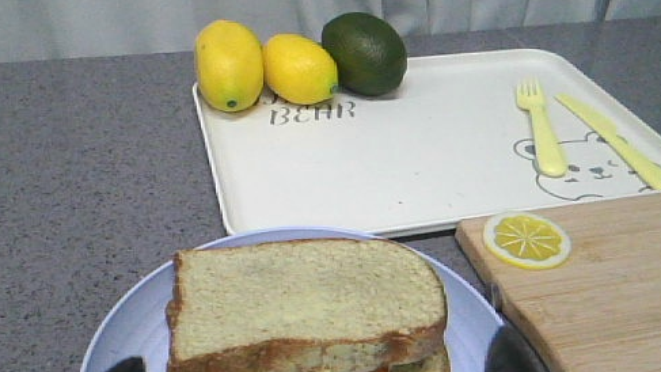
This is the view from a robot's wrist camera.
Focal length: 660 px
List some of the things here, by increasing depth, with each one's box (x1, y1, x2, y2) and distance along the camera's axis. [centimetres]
1. lemon slice: [483, 212, 571, 270]; 44.1 cm
2. yellow fork: [516, 79, 567, 176]; 54.3 cm
3. yellow lemon: [194, 19, 263, 113]; 56.1 cm
4. yellow lemon: [263, 34, 338, 105]; 57.6 cm

